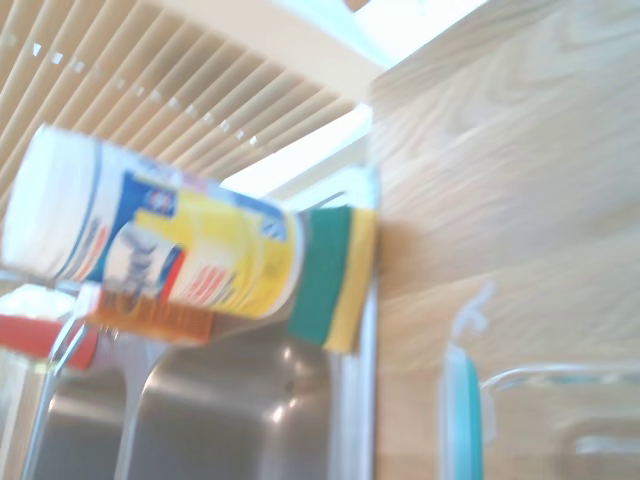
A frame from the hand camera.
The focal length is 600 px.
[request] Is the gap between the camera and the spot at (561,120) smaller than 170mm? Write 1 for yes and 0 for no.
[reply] 0
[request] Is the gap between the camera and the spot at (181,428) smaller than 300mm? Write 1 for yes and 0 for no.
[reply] 0
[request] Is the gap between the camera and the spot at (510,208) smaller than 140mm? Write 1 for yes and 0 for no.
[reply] 0
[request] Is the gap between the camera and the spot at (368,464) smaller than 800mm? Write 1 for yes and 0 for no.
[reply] 1
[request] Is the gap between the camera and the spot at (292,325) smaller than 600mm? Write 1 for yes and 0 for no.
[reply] 1
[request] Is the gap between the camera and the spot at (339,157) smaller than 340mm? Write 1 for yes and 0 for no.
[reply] 0
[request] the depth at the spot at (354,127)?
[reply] 628mm
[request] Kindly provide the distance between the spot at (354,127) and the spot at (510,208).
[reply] 307mm
